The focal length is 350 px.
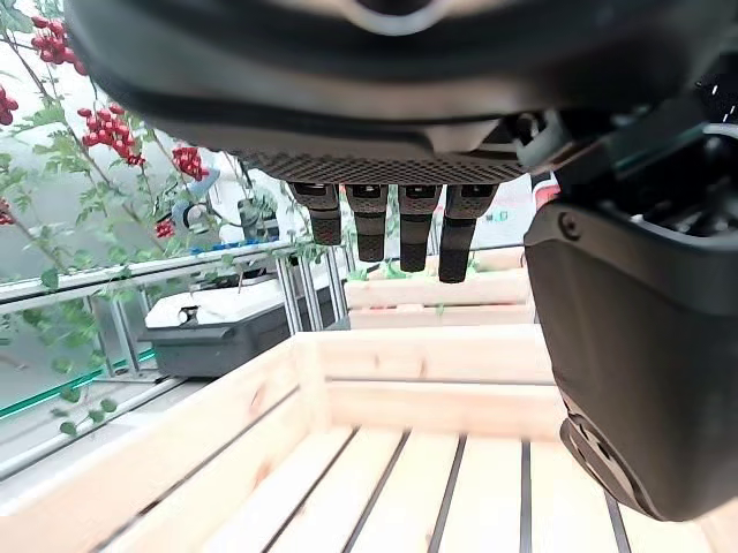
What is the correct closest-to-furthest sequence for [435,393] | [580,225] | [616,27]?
1. [616,27]
2. [580,225]
3. [435,393]

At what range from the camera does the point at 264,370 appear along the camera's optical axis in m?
0.41

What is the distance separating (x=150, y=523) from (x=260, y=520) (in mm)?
91

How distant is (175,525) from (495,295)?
600 mm

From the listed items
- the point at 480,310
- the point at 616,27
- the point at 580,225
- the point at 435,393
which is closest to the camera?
the point at 616,27

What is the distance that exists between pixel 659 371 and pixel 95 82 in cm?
10.2

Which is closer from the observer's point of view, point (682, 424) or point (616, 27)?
point (616, 27)

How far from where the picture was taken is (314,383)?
466mm

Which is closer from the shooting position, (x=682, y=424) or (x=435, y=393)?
(x=682, y=424)

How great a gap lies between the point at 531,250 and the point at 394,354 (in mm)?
374

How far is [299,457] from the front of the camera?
405 mm

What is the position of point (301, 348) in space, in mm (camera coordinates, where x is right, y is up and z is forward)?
(-111, -80, 459)

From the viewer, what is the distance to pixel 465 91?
0.05m

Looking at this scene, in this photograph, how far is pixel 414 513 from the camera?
0.983 feet

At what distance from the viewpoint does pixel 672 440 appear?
0.07 meters

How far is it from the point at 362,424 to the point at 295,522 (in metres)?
0.14

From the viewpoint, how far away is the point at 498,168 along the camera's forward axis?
0.253 feet

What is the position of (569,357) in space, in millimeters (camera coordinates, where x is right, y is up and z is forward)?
(42, -16, 81)

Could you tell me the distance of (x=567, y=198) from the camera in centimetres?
6.6

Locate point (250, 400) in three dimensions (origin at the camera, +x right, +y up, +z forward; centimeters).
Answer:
(-14.9, -12.5, 38.6)

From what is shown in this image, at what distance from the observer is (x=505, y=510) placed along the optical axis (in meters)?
0.28

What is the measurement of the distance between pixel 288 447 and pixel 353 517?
0.14m

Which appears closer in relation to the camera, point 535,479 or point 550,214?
point 550,214
